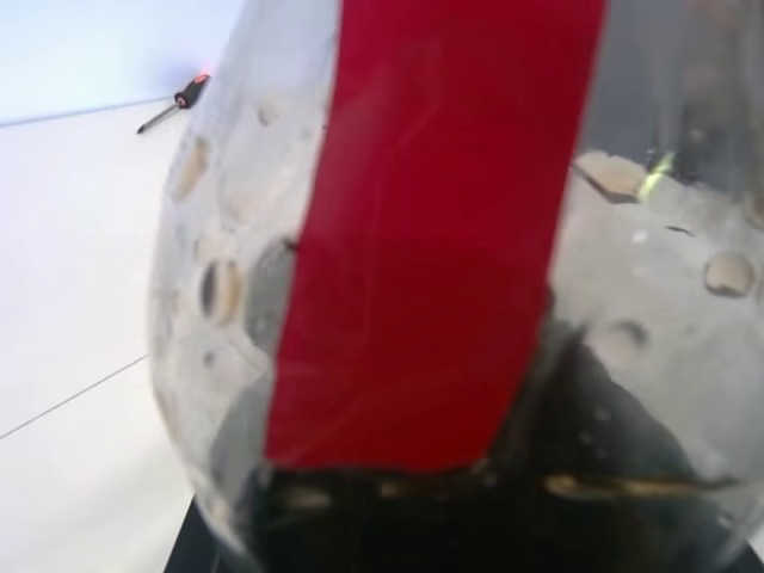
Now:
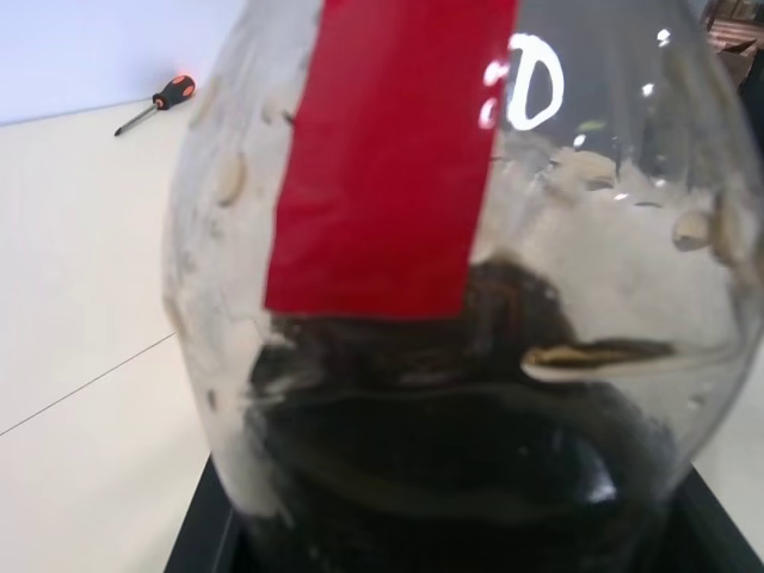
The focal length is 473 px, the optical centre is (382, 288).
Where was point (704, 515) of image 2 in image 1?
on the gripper
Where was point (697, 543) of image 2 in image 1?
on the gripper
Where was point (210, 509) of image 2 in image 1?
on the gripper
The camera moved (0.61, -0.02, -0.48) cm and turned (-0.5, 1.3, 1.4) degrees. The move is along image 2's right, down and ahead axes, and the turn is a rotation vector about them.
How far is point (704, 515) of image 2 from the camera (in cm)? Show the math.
Match in image 1: it moves with the camera, so can't triangulate
Depth by eye ≈ 6.6 cm
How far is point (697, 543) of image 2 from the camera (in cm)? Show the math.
Match in image 1: it moves with the camera, so can't triangulate
Depth by eye ≈ 6.3 cm
